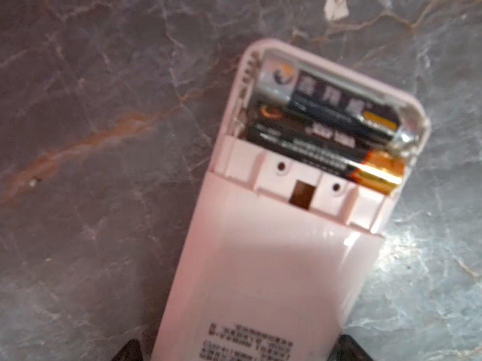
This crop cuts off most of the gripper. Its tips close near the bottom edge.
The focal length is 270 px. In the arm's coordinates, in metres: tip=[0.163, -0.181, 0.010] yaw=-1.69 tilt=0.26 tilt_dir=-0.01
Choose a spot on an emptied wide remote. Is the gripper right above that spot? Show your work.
Emptied wide remote: pixel (322, 136)
Spot straight below the gripper: (237, 354)
Offset right in the picture ~ 0.023 m
Offset up in the picture ~ 0.070 m
Picture right, in the arm's axes = (cos(yaw), sin(yaw)) = (cos(-1.69), sin(-1.69)) = (-0.119, -0.993)
Picture up, in the arm's axes = (-sin(yaw), cos(yaw)) = (0.993, -0.119)
Move = offset right * picture right + offset up * picture up = 0.023 * (-0.119, -0.993) + 0.070 * (0.993, -0.119) = (0.067, -0.031) m
New position = tip + move = (0.163, -0.181) + (0.067, -0.031) = (0.230, -0.212) m
Distance to move = sqrt(0.067**2 + (-0.031)**2) = 0.074 m
Lined up (within 0.02 m)? 0.074 >= 0.02, so no
